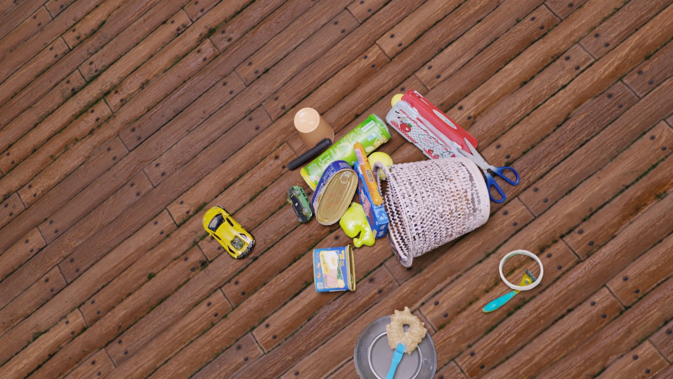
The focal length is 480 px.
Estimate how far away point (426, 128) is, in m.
1.032
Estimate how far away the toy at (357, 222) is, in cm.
109.8
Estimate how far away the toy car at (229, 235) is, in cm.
115.0
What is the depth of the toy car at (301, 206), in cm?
112.6
